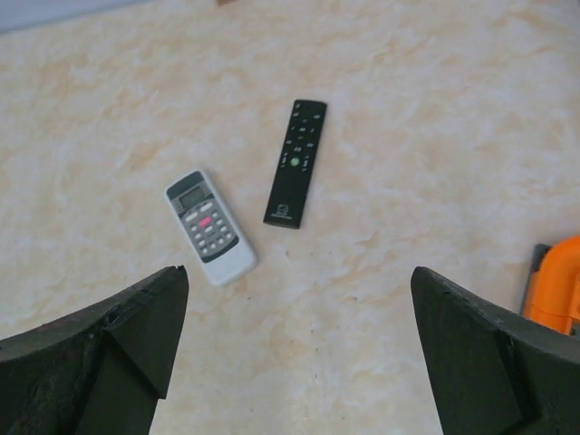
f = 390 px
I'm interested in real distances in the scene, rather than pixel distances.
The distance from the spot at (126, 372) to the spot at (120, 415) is 1.0cm.
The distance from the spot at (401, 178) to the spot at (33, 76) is 52.6cm.
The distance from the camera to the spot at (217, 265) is 41.0cm.
